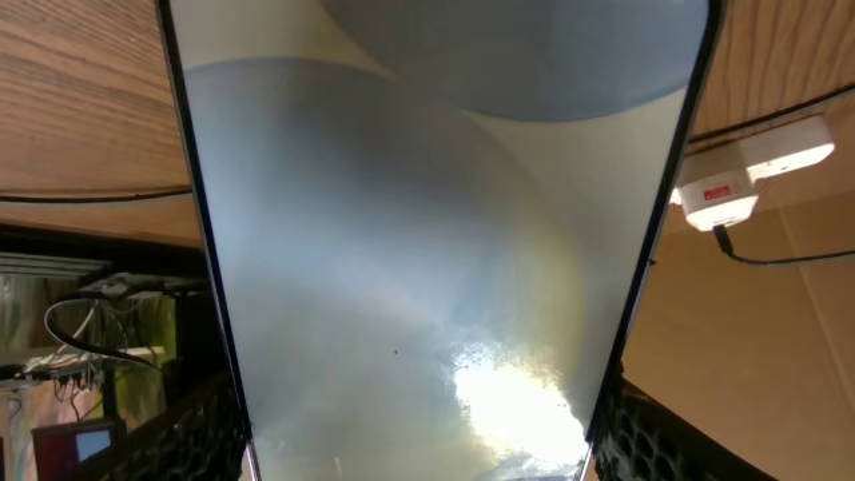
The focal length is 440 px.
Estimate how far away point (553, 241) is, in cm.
7.1
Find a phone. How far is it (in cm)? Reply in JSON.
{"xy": [428, 269], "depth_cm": 7.3}
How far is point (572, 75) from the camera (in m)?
0.060
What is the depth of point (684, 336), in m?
0.679
